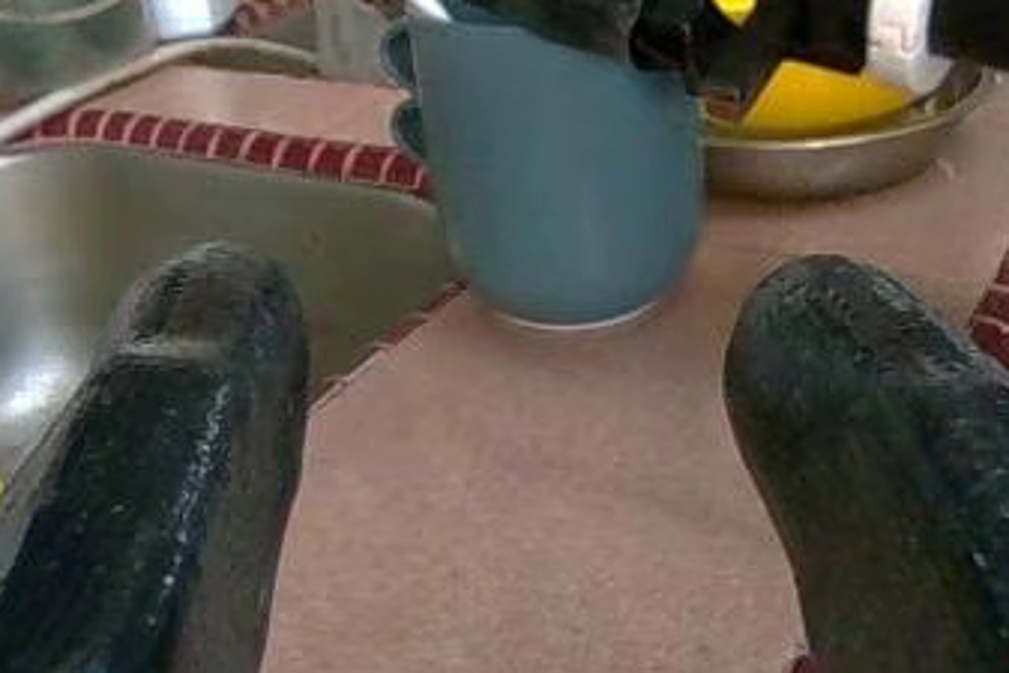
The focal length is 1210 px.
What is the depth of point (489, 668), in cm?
24.2
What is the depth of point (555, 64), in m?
0.310
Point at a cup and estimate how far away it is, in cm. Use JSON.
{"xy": [558, 154], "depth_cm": 32.5}
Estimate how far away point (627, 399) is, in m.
0.321
